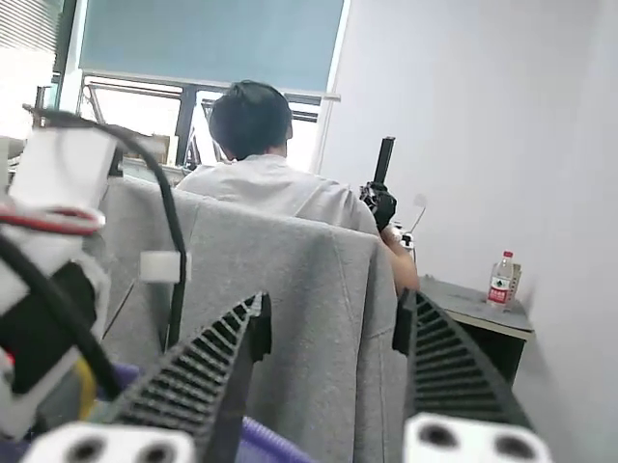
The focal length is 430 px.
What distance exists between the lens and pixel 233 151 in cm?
87.7

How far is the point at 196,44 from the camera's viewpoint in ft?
7.91

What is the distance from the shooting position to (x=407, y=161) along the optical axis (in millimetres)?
1956

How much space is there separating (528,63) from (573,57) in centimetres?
15.9

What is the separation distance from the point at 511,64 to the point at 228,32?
142.7 cm

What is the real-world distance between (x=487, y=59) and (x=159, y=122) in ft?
5.79

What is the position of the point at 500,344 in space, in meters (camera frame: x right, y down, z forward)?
(0.640, 0.395, 1.528)

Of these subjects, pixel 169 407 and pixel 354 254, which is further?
pixel 354 254

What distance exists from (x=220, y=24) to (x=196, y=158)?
72.7cm

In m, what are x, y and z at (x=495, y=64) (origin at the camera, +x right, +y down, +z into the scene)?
(0.744, -0.701, 1.824)

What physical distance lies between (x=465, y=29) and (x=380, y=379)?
178.2 centimetres

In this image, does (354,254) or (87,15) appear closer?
(354,254)

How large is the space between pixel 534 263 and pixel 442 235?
37.3 cm

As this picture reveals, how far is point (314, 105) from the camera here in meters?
2.15

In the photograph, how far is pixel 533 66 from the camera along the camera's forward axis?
177.0 cm

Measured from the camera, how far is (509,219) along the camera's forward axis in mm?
1799

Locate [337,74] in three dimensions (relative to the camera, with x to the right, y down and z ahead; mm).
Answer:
(95, -749, 2074)

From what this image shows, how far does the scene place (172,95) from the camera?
248.1cm

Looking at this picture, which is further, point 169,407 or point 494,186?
point 494,186

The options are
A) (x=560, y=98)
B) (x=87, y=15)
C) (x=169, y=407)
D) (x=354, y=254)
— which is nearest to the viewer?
(x=169, y=407)

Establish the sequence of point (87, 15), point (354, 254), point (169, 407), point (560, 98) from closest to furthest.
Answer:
1. point (169, 407)
2. point (354, 254)
3. point (560, 98)
4. point (87, 15)

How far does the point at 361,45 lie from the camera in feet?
6.65

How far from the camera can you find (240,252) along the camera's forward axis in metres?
0.55
